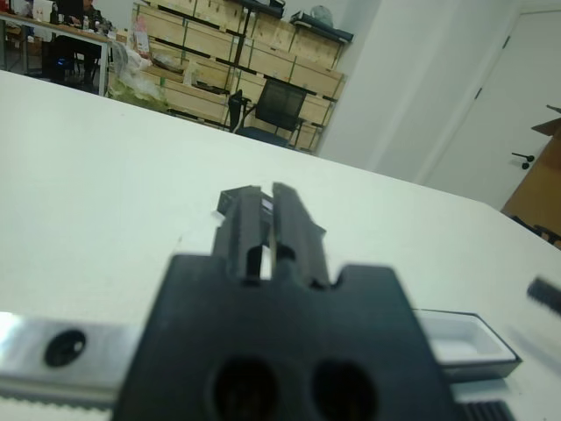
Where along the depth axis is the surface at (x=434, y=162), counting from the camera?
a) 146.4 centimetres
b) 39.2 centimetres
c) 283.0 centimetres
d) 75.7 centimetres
c)
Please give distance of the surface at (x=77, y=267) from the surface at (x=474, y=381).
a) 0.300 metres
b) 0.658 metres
a)
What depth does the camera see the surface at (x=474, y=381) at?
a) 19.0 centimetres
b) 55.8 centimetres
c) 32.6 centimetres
a)
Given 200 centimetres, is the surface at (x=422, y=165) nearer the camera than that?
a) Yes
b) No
b)
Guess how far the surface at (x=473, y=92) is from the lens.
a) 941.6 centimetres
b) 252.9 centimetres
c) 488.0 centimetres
b)
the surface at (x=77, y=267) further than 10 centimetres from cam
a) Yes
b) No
a)
